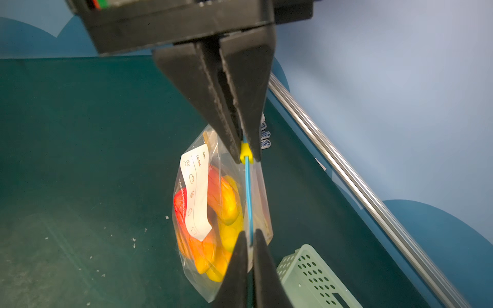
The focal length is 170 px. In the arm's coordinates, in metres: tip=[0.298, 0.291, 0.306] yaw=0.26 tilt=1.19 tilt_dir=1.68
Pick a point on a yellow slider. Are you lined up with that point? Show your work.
Yellow slider: at (246, 154)
Where the gripper would land if lowered vertically: (247, 242)
Error right in the picture: about -0.005 m
Error up in the picture: about 0.047 m
Picture right, in the arm's axes = (cos(yaw), sin(yaw)) = (cos(0.26), sin(0.26)) = (0.966, 0.257)
Picture up, in the arm's axes = (-sin(yaw), cos(yaw)) = (-0.257, 0.966)
Move = error right * picture right + error up * picture up = -0.005 * (0.966, 0.257) + 0.047 * (-0.257, 0.966) = (-0.017, 0.044) m
Goal = tip + move = (0.298, 0.291) + (-0.017, 0.044) = (0.281, 0.335) m
Distance to move = sqrt((-0.017)^2 + 0.044^2) = 0.047 m
Lined up (within 0.02 m)? 0.047 >= 0.02, so no
